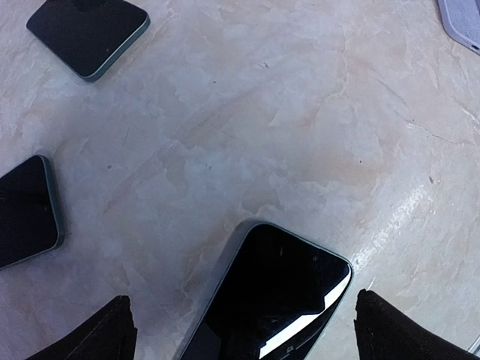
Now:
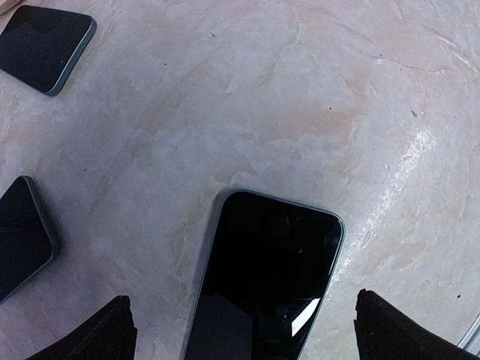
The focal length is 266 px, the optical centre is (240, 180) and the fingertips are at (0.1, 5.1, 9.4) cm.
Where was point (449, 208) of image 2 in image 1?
[444, 270]
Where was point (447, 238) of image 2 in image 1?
[437, 297]
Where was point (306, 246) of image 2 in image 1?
[314, 286]
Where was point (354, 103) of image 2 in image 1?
[382, 160]
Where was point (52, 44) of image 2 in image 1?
[98, 28]
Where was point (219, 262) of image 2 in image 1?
[231, 286]
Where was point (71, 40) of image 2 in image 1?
[121, 30]
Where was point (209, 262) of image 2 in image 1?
[221, 285]
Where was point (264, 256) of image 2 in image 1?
[274, 288]
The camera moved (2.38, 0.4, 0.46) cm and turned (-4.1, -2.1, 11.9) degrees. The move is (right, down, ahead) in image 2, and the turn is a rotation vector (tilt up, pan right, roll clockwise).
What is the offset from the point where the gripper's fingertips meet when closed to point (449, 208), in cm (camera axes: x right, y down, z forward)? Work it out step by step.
In image 1: (444, 270)
Lens distortion: too large to triangulate
Depth ≈ 14.3 cm
Right of the camera ≈ 14.4 cm
Down from the camera ≈ 2.0 cm
Offset = (right, down, depth) - fingertips = (14.4, 2.0, 14.3) - (0.1, 5.1, 9.4) = (14.3, -3.1, 4.9) cm
Is that point where the fingertips would close? no
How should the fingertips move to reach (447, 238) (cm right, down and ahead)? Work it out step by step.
In image 1: (437, 297)
Lens distortion: too large to triangulate
Depth ≈ 14.2 cm
Right of the camera ≈ 14.3 cm
Down from the camera ≈ 4.0 cm
Offset = (right, down, depth) - fingertips = (14.3, 4.0, 14.2) - (0.1, 5.1, 9.4) = (14.2, -1.1, 4.8) cm
Is that point where the fingertips would close? no
